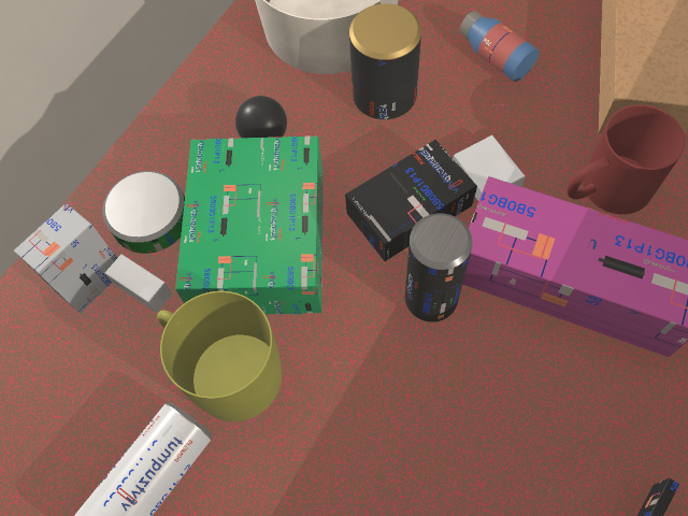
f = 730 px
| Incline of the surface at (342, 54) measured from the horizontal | 86 degrees |
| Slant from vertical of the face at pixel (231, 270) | 90 degrees |
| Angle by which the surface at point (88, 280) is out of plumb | 0 degrees |
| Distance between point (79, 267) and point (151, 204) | 102 mm |
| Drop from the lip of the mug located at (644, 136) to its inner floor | 86 mm |
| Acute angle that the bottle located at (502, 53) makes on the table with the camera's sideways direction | 48 degrees |
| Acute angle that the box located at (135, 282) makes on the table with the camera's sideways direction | 34 degrees |
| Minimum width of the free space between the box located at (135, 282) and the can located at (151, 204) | 14 mm |
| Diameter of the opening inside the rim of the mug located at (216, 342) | 92 mm |
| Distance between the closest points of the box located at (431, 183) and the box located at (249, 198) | 26 mm |
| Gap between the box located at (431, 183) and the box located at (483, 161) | 8 mm |
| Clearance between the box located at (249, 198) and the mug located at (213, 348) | 17 mm |
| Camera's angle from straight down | 25 degrees |
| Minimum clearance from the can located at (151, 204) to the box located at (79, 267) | 16 mm |
